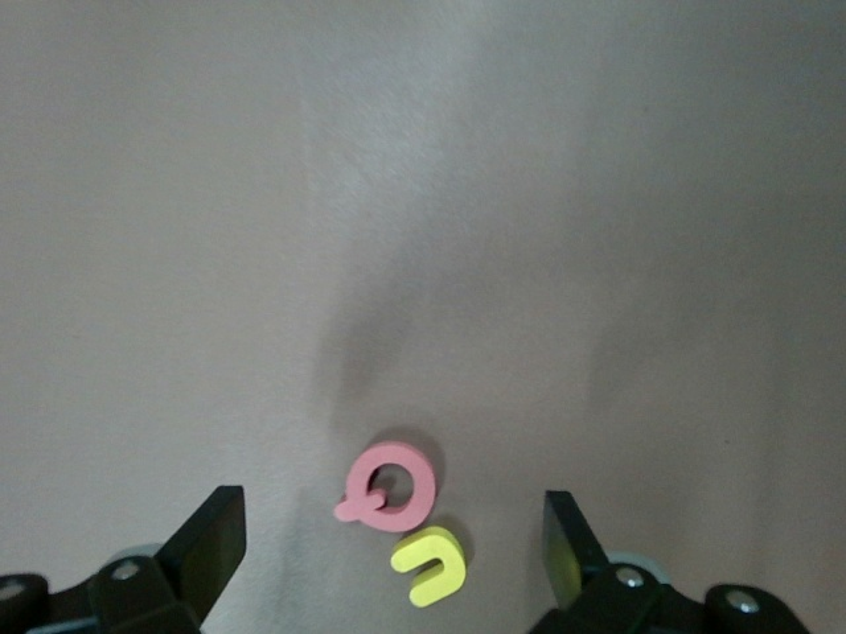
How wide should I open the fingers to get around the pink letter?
Probably around 32 millimeters.

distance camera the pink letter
I'd say 186 millimeters.

